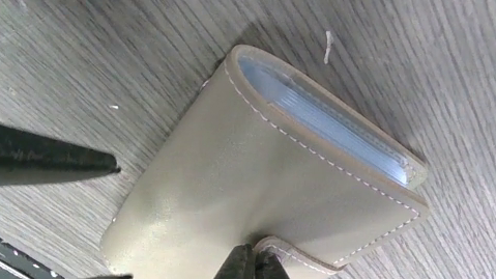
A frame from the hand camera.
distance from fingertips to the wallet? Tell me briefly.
0.038 meters, roughly.

